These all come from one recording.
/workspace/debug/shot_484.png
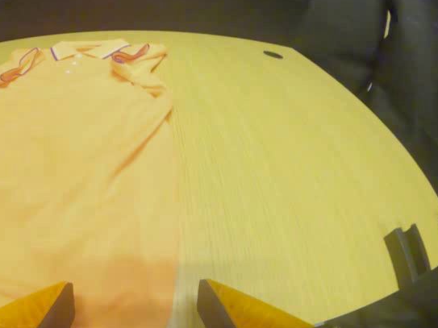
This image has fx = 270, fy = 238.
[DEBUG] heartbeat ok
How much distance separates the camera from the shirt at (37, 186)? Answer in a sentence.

The shirt at (37, 186) sits about 187 millimetres away.

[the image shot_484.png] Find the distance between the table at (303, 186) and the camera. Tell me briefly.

270 millimetres, roughly.

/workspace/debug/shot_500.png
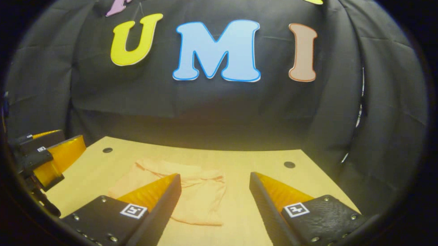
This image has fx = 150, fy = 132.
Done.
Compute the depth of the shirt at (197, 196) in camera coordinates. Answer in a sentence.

Its depth is about 370 millimetres.

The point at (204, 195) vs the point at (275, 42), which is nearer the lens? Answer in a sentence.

The point at (204, 195) is nearer the lens.

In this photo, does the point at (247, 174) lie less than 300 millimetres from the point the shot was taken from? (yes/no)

no

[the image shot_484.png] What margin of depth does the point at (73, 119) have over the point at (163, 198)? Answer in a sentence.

It's 53 millimetres farther away.

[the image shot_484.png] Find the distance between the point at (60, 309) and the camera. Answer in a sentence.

The camera is 92 millimetres from the point at (60, 309).

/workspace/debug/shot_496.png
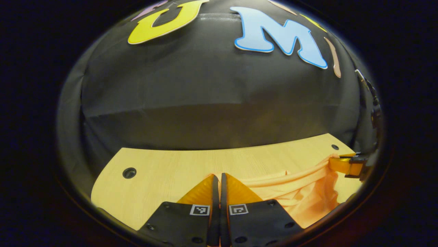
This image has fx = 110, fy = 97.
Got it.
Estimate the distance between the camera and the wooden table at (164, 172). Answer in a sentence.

The camera is 271 millimetres from the wooden table at (164, 172).

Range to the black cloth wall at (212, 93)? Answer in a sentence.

I'd estimate 291 millimetres.

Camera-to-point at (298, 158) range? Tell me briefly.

Depth: 299 millimetres.

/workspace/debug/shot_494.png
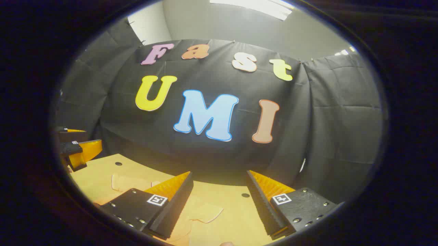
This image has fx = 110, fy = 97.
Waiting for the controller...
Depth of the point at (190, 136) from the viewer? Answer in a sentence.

The depth is 617 millimetres.

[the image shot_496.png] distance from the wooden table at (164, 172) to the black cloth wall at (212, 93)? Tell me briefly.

roughly 296 millimetres

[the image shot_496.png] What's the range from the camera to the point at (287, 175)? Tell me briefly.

Close to 223 millimetres.

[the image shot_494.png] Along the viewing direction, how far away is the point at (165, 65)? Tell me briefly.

Around 643 millimetres.

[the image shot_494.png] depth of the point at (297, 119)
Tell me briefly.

Roughly 646 millimetres.

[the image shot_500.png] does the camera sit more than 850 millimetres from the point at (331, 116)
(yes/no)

no

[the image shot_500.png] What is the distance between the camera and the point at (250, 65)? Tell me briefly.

About 496 millimetres.

